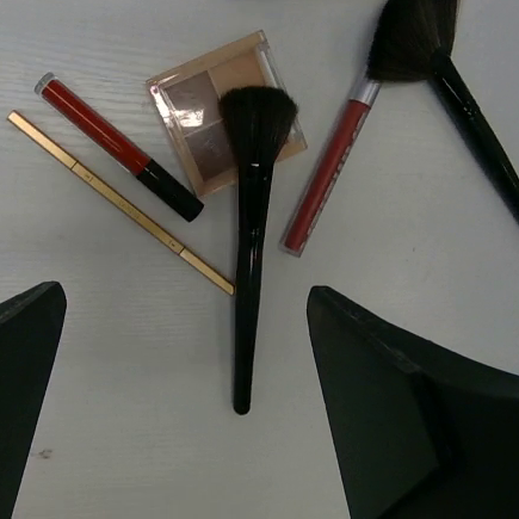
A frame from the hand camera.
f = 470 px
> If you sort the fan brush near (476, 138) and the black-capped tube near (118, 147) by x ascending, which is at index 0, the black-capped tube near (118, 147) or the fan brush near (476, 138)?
The black-capped tube.
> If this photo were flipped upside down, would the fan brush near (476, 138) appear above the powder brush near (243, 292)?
No.
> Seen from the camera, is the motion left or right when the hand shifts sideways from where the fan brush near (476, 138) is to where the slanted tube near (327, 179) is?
Left.
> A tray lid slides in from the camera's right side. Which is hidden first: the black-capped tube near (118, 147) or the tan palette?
The tan palette.
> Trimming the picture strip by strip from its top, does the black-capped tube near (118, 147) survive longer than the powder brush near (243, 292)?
No.
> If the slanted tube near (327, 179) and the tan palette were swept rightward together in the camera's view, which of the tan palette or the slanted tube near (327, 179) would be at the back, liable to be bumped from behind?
The tan palette.
